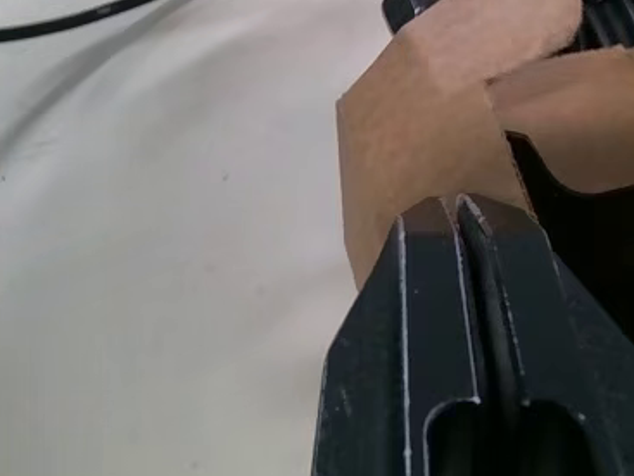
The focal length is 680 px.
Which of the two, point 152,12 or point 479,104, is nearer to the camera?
point 479,104

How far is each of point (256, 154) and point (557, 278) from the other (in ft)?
0.488

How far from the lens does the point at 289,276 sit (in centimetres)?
18.9

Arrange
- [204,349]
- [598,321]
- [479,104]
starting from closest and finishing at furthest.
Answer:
[598,321], [479,104], [204,349]

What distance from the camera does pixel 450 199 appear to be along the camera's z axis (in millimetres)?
106

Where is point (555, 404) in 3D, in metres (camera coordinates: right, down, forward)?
(0.021, 0.015, 0.059)

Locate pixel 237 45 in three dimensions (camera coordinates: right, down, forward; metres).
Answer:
(-0.027, -0.065, 0.229)

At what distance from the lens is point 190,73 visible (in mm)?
227

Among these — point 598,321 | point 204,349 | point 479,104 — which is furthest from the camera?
point 204,349

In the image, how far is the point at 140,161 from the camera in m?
0.214

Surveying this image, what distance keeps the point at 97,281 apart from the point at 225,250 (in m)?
0.037

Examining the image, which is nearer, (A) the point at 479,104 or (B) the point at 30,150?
(A) the point at 479,104

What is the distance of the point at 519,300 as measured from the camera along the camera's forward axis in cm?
6.7

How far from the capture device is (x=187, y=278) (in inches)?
7.60

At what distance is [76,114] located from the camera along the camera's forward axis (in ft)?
0.743

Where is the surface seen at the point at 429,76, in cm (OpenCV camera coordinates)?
(2.0, -2.9, 11.8)

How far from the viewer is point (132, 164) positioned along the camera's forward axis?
0.214 meters

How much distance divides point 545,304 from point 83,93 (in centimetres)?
19.9

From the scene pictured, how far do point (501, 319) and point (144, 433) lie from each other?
0.431ft

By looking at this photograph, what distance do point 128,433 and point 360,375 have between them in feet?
0.419

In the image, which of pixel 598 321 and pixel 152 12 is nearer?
pixel 598 321

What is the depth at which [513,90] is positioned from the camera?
123 millimetres

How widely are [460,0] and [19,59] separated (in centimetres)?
17.7
